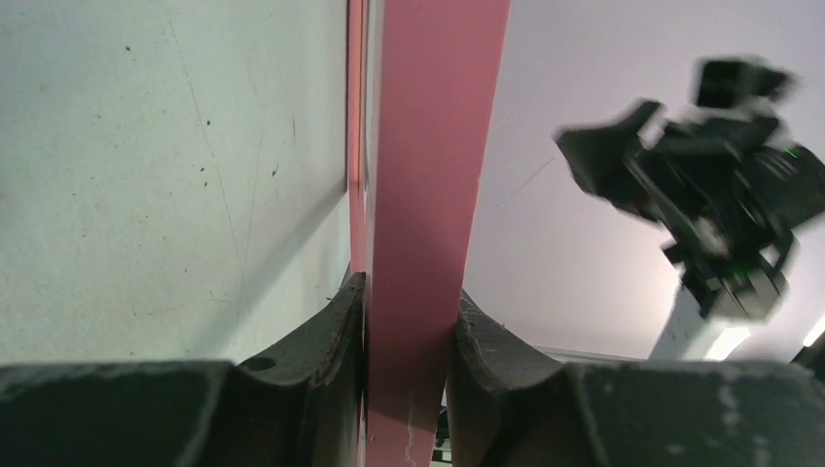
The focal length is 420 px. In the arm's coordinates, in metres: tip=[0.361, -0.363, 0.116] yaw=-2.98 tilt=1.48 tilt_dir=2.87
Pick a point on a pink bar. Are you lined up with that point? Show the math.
Pink bar: pixel (442, 44)
Spot straight below the gripper: (125, 258)
Gap right in the picture: about 0.031 m
Gap up in the picture: about 0.088 m
Picture right, in the arm's axes = (cos(yaw), sin(yaw)) = (cos(-2.98), sin(-2.98)) = (-0.987, -0.161)
Picture up, in the arm's axes = (-sin(yaw), cos(yaw)) = (0.161, -0.987)
Move = gap right * picture right + gap up * picture up = 0.031 * (-0.987, -0.161) + 0.088 * (0.161, -0.987) = (-0.016, -0.092) m
New position = tip + move = (0.361, -0.363) + (-0.016, -0.092) = (0.345, -0.455) m
Distance to move = sqrt((-0.016)^2 + (-0.092)^2) = 0.093 m
Lined up (within 0.02 m)? 0.093 >= 0.02, so no
